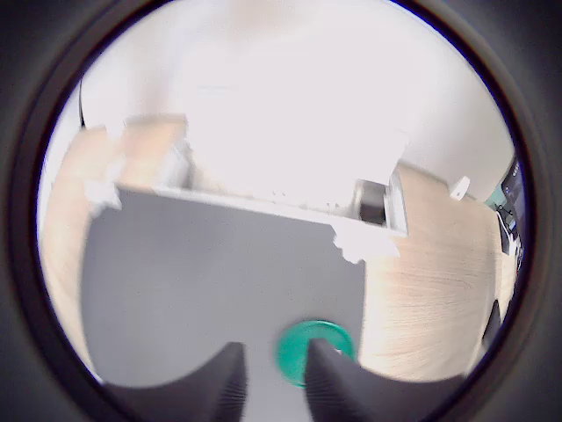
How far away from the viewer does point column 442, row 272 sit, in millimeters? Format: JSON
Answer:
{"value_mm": 287}
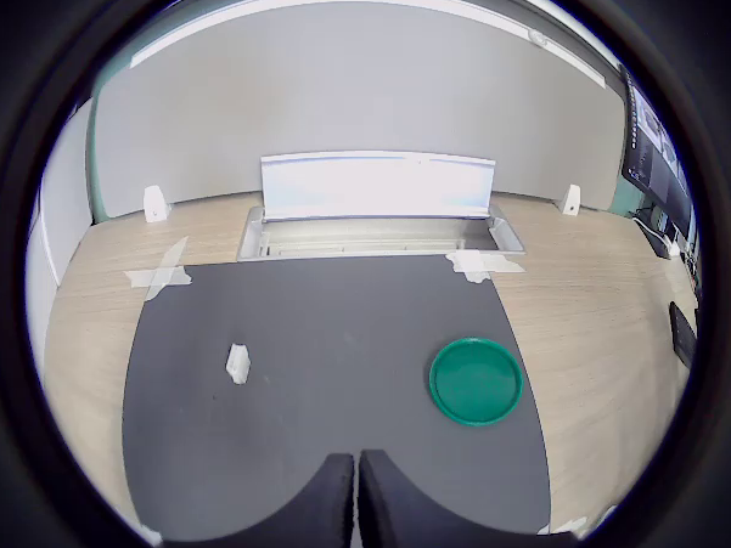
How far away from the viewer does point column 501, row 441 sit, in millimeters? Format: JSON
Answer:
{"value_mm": 223}
